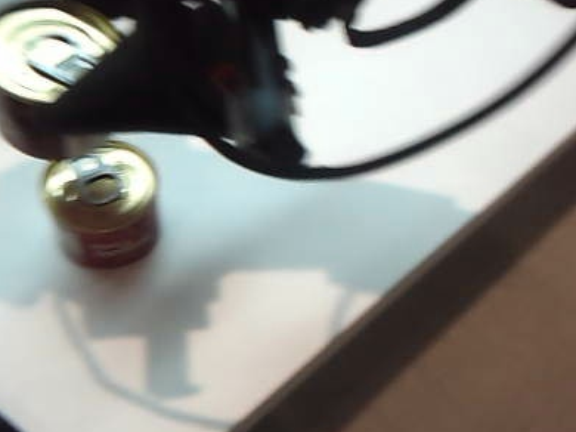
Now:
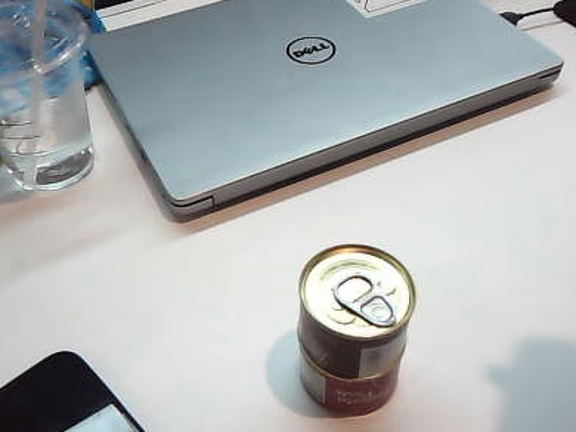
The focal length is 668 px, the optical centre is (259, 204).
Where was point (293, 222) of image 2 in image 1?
hidden
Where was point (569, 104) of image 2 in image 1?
out of view
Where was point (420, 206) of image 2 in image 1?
hidden
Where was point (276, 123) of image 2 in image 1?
out of view
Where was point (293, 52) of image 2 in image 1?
out of view
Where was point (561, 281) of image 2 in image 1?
[312, 110]
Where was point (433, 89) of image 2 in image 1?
out of view
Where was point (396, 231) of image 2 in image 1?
hidden
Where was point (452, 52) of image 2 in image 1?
out of view
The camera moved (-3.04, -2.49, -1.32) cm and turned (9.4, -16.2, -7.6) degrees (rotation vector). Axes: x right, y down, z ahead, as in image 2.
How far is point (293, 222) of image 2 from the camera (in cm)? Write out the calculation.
In image 1: hidden, so can't triangulate
Depth ≈ 43.9 cm
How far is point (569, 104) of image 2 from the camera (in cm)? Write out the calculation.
In image 1: out of view, so can't triangulate
Depth ≈ 51.2 cm
